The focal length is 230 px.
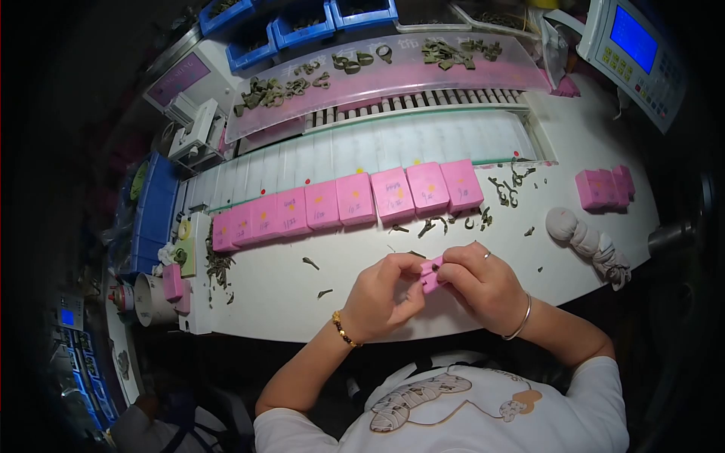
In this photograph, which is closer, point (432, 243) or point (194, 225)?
point (432, 243)

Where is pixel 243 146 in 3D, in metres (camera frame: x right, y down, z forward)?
(-0.288, -0.192, 0.470)

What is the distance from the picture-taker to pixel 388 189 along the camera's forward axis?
338 mm

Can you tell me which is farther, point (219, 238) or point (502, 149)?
point (219, 238)

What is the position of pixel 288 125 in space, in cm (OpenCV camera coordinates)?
(-16.7, -22.2, 45.1)

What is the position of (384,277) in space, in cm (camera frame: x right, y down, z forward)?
(2.0, 5.3, 23.9)

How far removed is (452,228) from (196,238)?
1.583 feet

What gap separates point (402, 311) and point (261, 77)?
484 mm

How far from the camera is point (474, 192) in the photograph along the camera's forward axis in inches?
12.28

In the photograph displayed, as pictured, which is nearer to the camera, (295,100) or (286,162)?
(295,100)

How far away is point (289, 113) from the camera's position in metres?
0.335

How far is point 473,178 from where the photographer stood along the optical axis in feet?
1.043

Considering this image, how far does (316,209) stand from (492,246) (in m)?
0.280

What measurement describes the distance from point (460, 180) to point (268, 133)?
1.338ft

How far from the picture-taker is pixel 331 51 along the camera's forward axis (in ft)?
1.150

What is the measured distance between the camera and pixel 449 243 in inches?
13.26

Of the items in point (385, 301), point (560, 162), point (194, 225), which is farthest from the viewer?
point (194, 225)

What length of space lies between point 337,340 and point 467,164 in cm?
31.4

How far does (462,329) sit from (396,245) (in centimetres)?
16.5

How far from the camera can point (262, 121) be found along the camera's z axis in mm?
346

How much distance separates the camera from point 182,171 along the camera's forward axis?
52.5 centimetres

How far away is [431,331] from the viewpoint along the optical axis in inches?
12.08

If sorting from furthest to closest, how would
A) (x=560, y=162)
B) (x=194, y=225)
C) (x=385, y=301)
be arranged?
(x=194, y=225), (x=560, y=162), (x=385, y=301)
